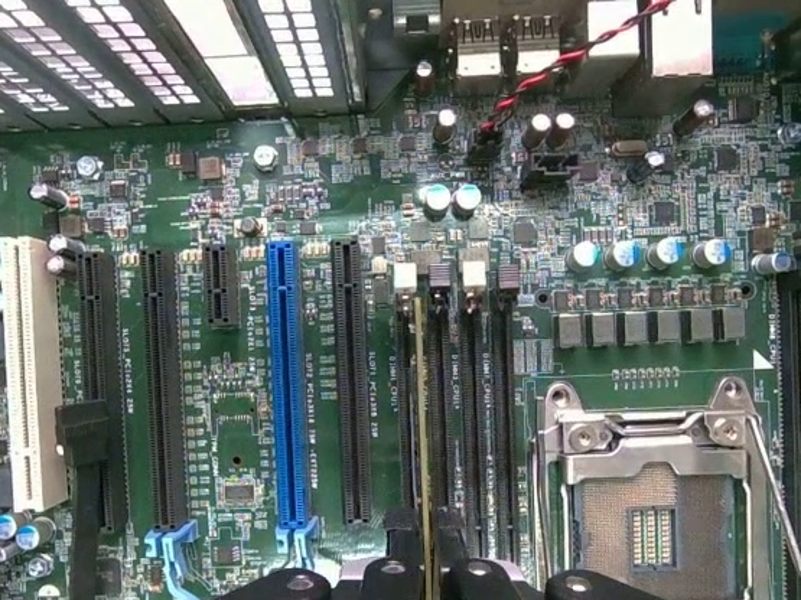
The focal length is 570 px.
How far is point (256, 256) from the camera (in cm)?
18.7
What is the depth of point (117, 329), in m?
0.188
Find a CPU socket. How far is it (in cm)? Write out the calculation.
Pixel: (654, 528)
Edges: (535, 509), (768, 506)
Span in the image = sqrt((768 - 535)**2 + (509 - 506)**2) = 233 px
Physical span ~ 7.6 cm
Depth = focal length * physical span / span in the image = 570 * 7.6 / 233 = 18.6 cm
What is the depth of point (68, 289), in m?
0.188
